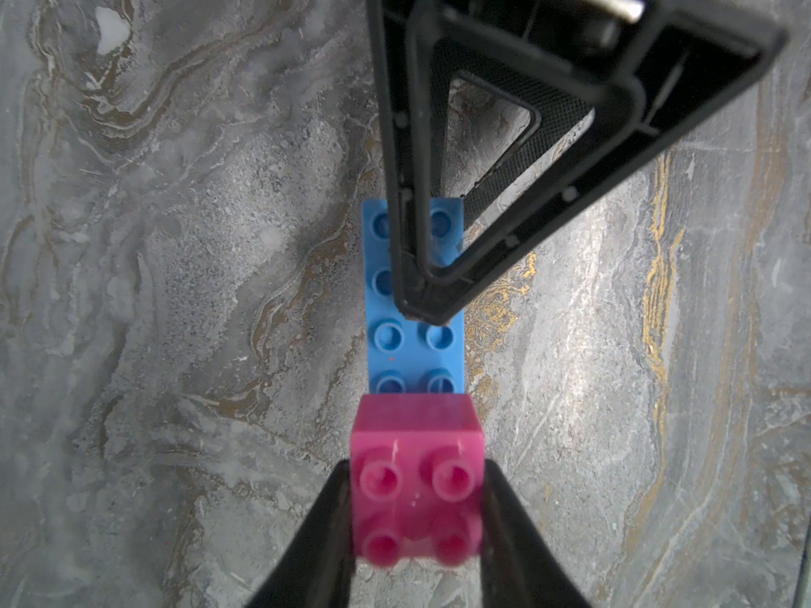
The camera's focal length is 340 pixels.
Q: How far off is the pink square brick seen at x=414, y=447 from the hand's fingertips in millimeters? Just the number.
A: 24
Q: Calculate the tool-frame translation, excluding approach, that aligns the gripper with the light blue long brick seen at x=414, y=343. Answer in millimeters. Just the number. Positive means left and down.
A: [2, -27]
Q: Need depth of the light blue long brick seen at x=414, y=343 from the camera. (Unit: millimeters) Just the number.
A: 104
